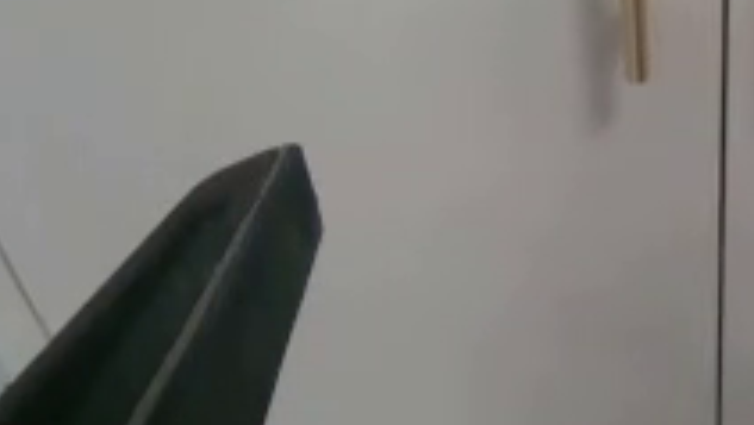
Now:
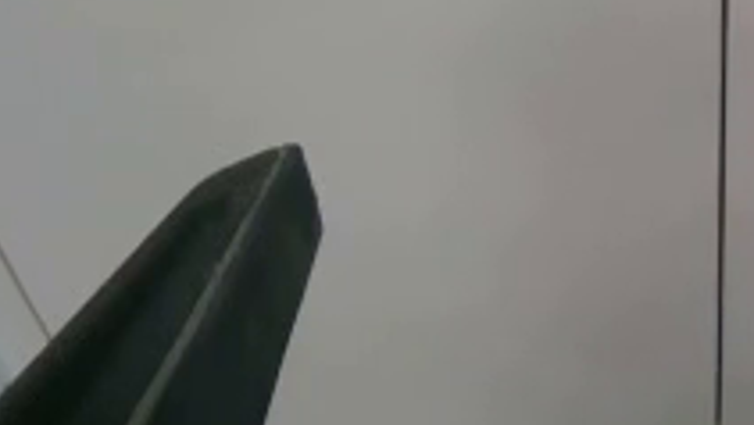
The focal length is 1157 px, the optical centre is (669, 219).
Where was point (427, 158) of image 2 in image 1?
[461, 337]
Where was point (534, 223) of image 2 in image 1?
[554, 386]
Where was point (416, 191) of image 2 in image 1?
[451, 361]
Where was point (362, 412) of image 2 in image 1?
out of view
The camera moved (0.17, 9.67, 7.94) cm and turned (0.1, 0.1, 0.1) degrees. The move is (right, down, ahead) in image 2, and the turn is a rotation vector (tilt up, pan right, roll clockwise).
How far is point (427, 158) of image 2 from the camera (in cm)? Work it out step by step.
In image 1: (461, 337)
Lens distortion: small
Without the rotation = (461, 337) rotated by (-0.1, -0.1, -0.1) degrees = (459, 339)
Shift in y = 339 - 158 = 181 px
Pixels from centre = 339 - 219 = 120 px
Depth = (focal length * move down - pixels from centre * move ahead) / shift = (1157 * 9.67 - 120 * 7.94) / 181 = (11188.19 - 952.8) / 181 = 10235.39 / 181 = 56.5 cm
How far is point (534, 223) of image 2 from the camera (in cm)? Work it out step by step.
In image 1: (554, 386)
Lens distortion: small
Without the rotation = (554, 386) rotated by (-0.1, -0.1, -0.1) degrees = (552, 388)
Shift in y = 388 - 223 = 165 px
Pixels from centre = 388 - 219 = 169 px
Depth = (focal length * move down - pixels from centre * move ahead) / shift = (1157 * 9.67 - 169 * 7.94) / 165 = (11188.19 - 1341.86) / 165 = 9846.33 / 165 = 59.7 cm
